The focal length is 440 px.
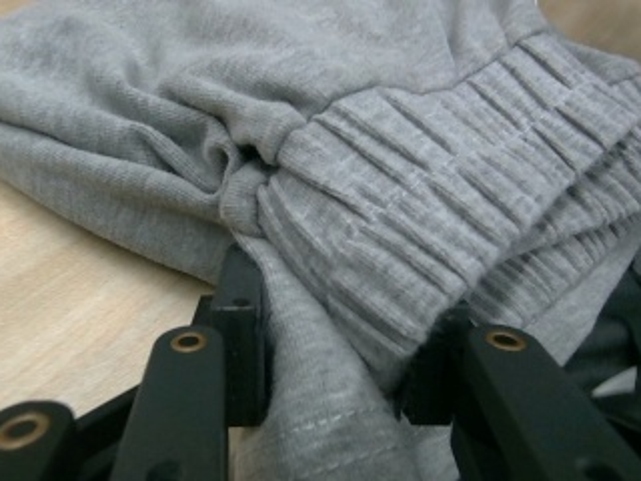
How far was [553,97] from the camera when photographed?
100mm

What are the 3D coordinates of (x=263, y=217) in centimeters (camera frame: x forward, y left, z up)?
(9.2, 1.2, 0.5)

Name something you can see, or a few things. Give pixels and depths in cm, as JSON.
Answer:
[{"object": "ribbed elastic waistband", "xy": [449, 215], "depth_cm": 8.7}]

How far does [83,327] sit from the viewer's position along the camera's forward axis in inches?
4.06

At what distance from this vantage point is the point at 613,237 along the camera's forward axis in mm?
104

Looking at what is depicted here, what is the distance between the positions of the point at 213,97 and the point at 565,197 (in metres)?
0.082

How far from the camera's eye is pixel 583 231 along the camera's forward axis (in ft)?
0.332

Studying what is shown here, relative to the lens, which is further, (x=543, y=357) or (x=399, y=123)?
(x=399, y=123)

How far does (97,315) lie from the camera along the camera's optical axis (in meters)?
0.105

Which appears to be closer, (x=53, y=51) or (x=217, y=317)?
(x=217, y=317)

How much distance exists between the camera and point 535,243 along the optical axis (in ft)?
0.321

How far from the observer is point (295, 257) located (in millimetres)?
88

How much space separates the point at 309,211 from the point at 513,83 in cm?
5.6

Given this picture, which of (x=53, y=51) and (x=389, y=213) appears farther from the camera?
(x=53, y=51)

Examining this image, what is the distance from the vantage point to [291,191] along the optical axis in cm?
9.1

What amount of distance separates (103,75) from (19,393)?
8.0 centimetres

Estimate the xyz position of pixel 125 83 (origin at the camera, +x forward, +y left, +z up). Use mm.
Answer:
(105, 49, 39)

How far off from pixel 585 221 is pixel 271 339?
0.074 metres
